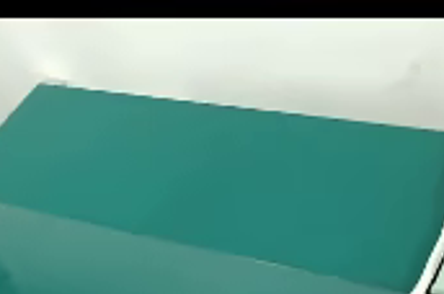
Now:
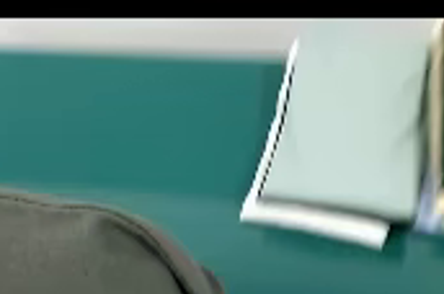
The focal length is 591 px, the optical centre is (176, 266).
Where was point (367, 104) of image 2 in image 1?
out of view
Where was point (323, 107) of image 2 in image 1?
out of view
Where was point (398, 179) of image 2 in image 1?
out of view
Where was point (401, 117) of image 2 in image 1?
out of view
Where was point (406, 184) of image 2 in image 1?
out of view
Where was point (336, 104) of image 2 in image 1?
out of view
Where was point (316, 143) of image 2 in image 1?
out of view
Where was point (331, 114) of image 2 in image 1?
out of view
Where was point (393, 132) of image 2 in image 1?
out of view
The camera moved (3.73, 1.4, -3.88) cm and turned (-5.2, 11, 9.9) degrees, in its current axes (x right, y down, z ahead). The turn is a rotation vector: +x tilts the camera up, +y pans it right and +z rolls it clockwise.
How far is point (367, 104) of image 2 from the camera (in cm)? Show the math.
In image 1: out of view, so can't triangulate
Depth by eye ~ 70.0 cm
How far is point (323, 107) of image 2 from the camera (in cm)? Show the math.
In image 1: out of view, so can't triangulate
Depth by eye ~ 70.5 cm
